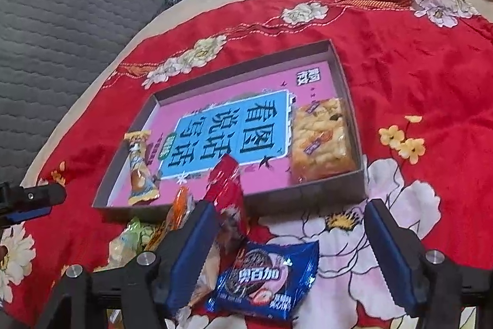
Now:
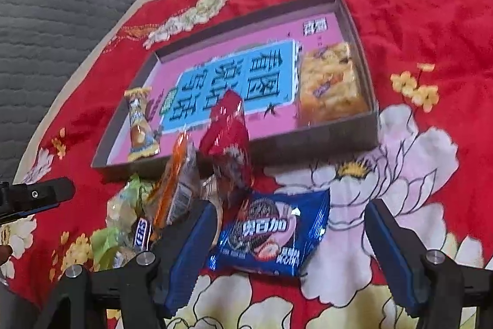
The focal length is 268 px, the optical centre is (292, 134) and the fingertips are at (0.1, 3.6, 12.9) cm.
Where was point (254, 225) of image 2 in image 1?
[249, 273]
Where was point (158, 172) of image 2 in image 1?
[158, 218]
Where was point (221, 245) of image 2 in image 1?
[218, 289]
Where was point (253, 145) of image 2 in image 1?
[247, 199]
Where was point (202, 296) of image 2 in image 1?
out of view
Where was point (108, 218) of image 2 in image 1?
[110, 258]
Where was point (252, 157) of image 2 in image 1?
[247, 210]
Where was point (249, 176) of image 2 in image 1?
[245, 227]
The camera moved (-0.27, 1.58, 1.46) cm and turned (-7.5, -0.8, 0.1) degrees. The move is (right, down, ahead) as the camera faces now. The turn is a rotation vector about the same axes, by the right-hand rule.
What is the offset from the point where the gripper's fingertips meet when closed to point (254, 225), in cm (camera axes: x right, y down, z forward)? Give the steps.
Same point in image 1: (249, 273)
Lens distortion: too large to triangulate
Depth ~ 16.7 cm
Right of the camera ~ -2.5 cm
Down from the camera ~ 6.0 cm
From the fingertips = (right, down, depth) - fingertips = (-2.5, 6.0, 16.7) - (0.1, 3.6, 12.9) = (-2.6, 2.4, 3.8) cm
Is that point where the fingertips would close? no
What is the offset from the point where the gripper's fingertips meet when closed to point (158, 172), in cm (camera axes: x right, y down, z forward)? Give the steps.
Same point in image 1: (158, 218)
Lens distortion: too large to triangulate
Depth ~ 22.8 cm
Right of the camera ~ -12.6 cm
Down from the camera ~ 3.6 cm
From the fingertips = (right, down, depth) - fingertips = (-12.6, 3.6, 22.8) - (0.1, 3.6, 12.9) = (-12.7, 0.0, 9.9) cm
Is that point where the fingertips would close? no
